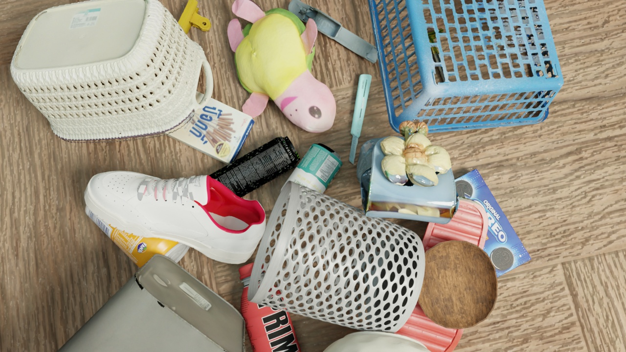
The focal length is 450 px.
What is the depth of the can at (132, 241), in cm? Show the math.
Edges: (85, 211), (187, 251)
Real span across the view ≈ 15.7 cm
Span in pixels = √((187 - 85)² + (251 - 211)²) = 110 px
Distance = focal length × real span / span in pixels = 450 × 15.7 / 110 = 64.2 cm
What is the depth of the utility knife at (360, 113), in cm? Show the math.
Edges: (365, 74), (352, 163)
Real span across the view ≈ 14.1 cm
Span in pixels = √((365 - 352)² + (163 - 74)²) = 90 px
Distance = focal length × real span / span in pixels = 450 × 14.1 / 90 = 70.5 cm
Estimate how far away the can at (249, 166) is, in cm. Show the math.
Edges: (224, 185), (294, 146)
Real span across the view ≈ 11.8 cm
Span in pixels = √((294 - 224)² + (185 - 146)²) = 80 px
Distance = focal length × real span / span in pixels = 450 × 11.8 / 80 = 66.4 cm
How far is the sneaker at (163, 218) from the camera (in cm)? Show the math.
Edges: (85, 211), (265, 212)
Real span across the view ≈ 23.8 cm
Span in pixels = √((265 - 85)² + (212 - 211)²) = 180 px
Distance = focal length × real span / span in pixels = 450 × 23.8 / 180 = 59.5 cm
